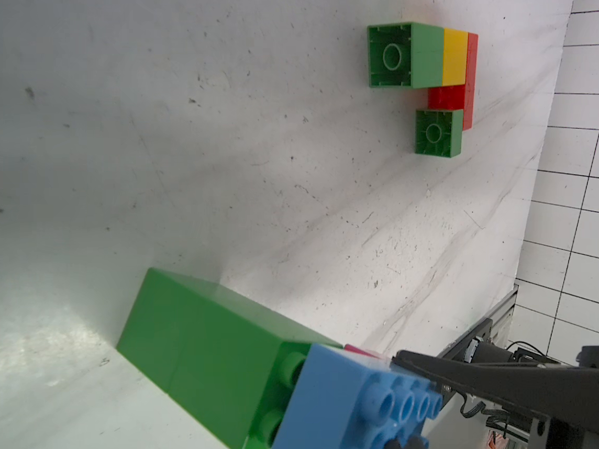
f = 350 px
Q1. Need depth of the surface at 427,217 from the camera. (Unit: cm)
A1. about 31.2 centimetres

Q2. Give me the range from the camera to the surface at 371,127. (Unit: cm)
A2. about 23.2 centimetres

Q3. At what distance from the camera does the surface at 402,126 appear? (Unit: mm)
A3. about 257 millimetres

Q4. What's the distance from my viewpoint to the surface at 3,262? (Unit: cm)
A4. about 12.7 centimetres

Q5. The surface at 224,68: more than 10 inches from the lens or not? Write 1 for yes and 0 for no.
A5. 0

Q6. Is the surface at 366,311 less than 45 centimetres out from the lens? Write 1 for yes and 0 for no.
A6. 1

